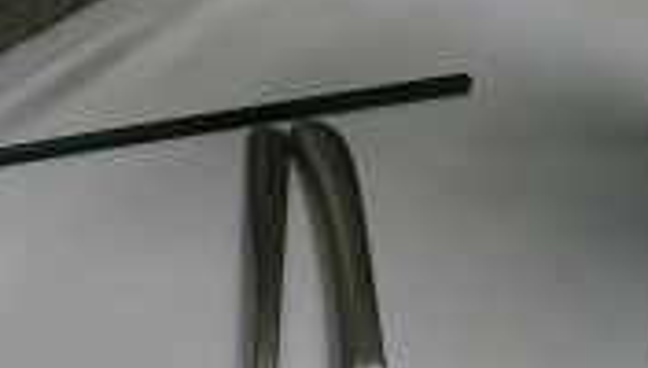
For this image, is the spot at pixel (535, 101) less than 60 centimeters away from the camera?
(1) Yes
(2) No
1
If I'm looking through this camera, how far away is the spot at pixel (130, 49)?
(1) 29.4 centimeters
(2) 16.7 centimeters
1
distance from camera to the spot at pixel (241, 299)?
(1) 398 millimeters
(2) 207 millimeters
2
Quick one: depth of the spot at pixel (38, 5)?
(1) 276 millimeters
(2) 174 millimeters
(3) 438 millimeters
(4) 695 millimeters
1
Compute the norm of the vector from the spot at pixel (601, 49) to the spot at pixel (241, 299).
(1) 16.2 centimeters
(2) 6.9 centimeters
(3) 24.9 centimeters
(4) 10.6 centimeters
3
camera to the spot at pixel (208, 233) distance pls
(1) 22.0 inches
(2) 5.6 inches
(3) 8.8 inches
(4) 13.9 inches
3
